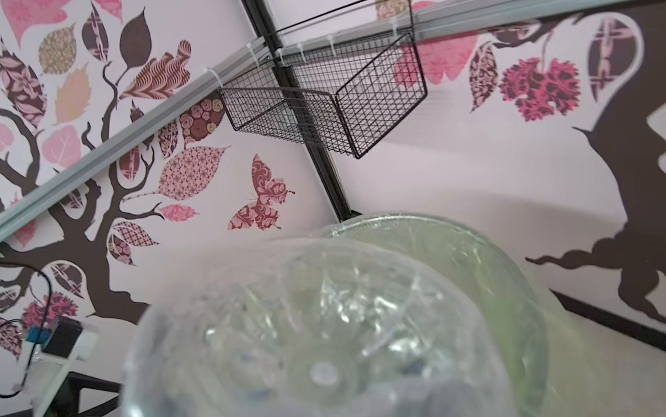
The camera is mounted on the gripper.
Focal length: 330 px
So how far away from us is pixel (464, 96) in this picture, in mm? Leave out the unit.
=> 499
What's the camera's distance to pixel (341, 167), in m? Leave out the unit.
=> 0.839
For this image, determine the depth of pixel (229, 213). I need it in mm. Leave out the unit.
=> 742
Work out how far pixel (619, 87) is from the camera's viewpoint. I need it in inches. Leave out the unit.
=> 14.8
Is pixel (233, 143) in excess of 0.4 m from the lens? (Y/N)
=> Y
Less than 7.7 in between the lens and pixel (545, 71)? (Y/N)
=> N
